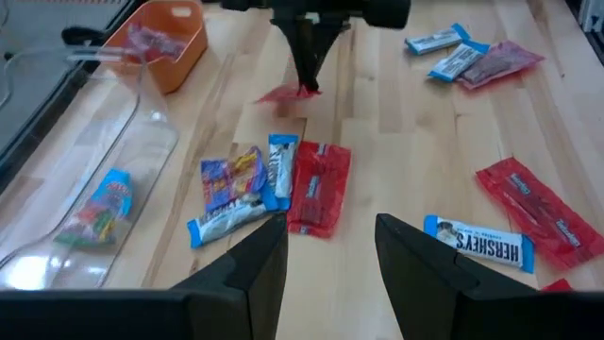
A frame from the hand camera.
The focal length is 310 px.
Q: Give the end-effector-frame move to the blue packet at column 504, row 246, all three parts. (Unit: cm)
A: 16.4 cm to the right, 9.6 cm down and 13.1 cm forward
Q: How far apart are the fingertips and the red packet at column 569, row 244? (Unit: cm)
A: 27.2 cm
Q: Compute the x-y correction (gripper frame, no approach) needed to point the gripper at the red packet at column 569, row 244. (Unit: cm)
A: 22.0 cm to the right and 9.3 cm down
